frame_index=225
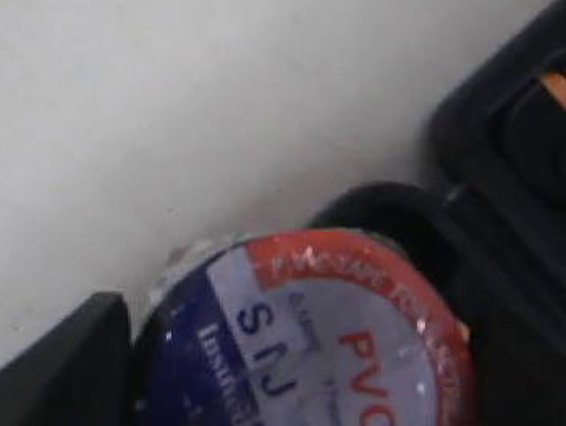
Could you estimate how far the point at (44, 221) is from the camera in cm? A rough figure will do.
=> 19cm.
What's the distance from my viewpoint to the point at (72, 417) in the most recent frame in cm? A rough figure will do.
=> 9cm.
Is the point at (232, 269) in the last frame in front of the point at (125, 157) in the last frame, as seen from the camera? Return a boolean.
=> True
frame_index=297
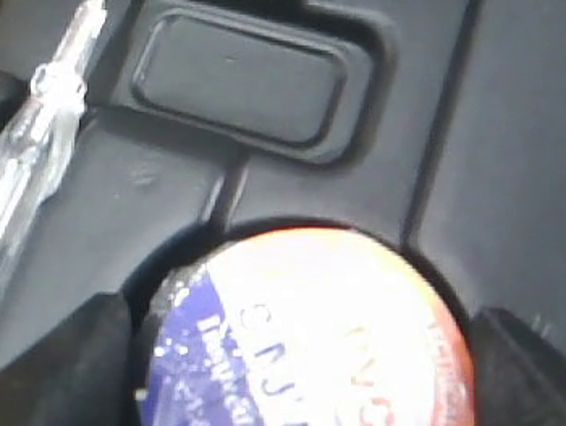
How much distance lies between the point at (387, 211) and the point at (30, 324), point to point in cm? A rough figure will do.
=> 6cm.
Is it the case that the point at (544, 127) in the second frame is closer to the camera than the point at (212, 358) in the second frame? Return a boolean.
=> False
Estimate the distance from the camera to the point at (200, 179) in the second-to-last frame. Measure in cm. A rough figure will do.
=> 19cm.
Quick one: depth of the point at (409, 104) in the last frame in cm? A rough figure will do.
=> 14cm.
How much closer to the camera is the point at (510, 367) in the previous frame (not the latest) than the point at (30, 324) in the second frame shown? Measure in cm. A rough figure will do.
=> 4cm.
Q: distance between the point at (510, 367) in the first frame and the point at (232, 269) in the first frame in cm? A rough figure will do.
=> 4cm.
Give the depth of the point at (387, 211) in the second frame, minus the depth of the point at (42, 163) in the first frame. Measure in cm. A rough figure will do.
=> -5cm.
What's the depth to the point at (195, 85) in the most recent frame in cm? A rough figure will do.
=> 15cm.
